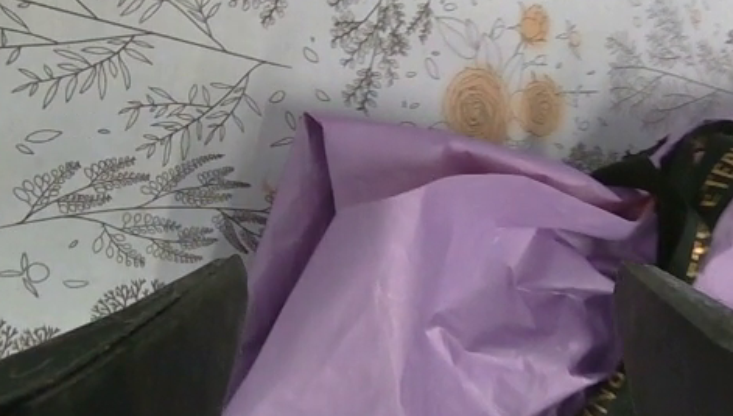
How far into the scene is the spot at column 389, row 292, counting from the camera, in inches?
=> 8.1 inches
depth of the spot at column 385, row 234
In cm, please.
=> 20.0 centimeters
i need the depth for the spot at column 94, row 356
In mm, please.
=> 94 millimeters
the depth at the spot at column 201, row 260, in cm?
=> 23.1 centimeters
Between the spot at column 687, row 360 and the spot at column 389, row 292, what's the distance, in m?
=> 0.111 meters
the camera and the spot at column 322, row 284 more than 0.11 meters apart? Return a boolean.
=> True
